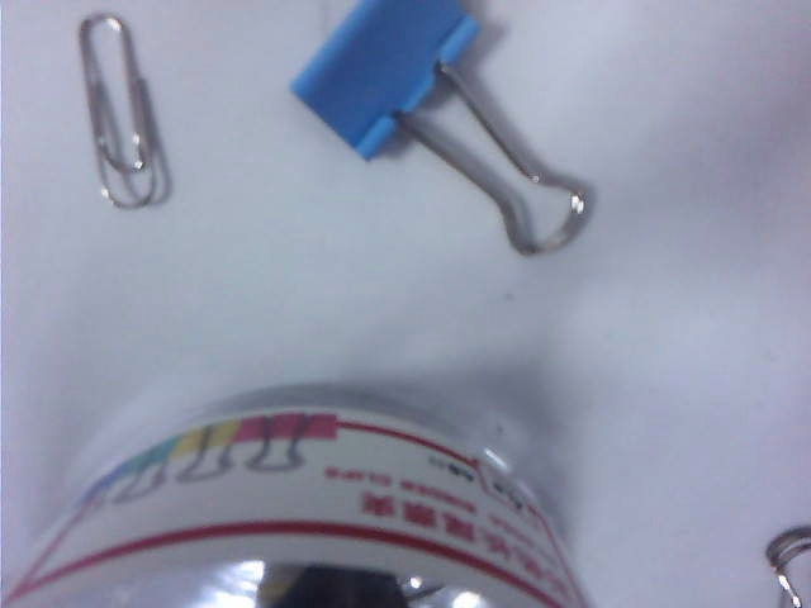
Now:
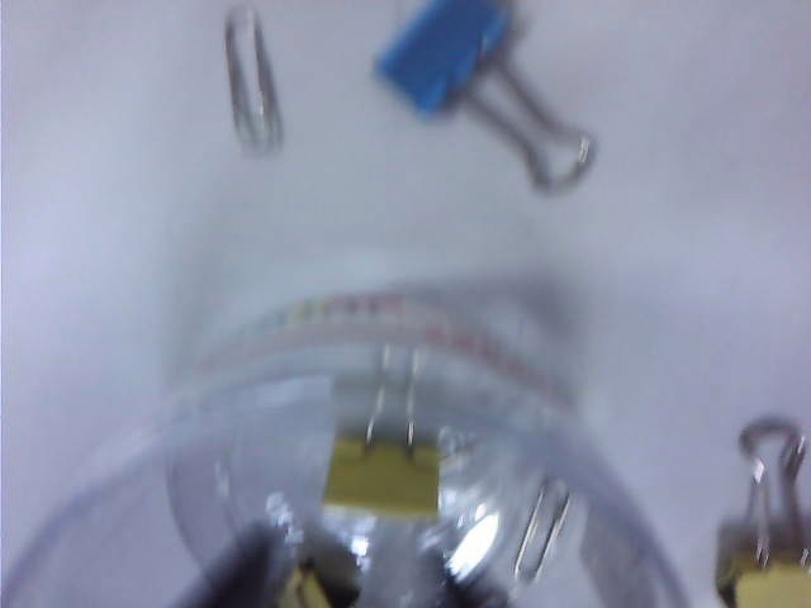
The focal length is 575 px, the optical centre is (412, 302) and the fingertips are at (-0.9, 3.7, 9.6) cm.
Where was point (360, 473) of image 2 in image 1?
out of view
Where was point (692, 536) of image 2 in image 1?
out of view
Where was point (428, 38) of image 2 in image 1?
[365, 52]
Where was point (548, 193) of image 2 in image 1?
[529, 257]
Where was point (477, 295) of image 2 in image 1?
[440, 390]
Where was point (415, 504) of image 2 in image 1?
out of view
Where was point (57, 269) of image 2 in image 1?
out of view
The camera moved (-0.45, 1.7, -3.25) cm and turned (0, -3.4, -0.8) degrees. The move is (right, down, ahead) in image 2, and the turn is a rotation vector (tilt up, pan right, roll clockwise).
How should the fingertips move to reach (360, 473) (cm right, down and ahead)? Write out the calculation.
Match in image 1: out of view, so can't triangulate
Depth by eye ~ 12.9 cm
Right of the camera = (x - centre x) * depth / focal length = (360 - 412) * 12.9 / 575 = -1.2 cm
Down from the camera = (y - centre y) * depth / focal length = (473 - 302) * 12.9 / 575 = 3.8 cm
Offset = (right, down, depth) - fingertips = (-1.2, 3.8, 12.9) - (-0.9, 3.7, 9.6) = (-0.3, 0.1, 3.3) cm
Would the fingertips close on that exact spot? no
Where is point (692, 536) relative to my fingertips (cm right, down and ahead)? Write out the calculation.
Match in image 1: out of view, so can't triangulate
Depth by eye ~ 14.7 cm
Right of the camera = (x - centre x) * depth / focal length = (692 - 412) * 14.7 / 575 = 7.2 cm
Down from the camera = (y - centre y) * depth / focal length = (536 - 302) * 14.7 / 575 = 6.0 cm
Offset = (right, down, depth) - fingertips = (7.2, 6.0, 14.7) - (-0.9, 3.7, 9.6) = (8.1, 2.3, 5.1) cm
Would the fingertips close on that exact spot? no
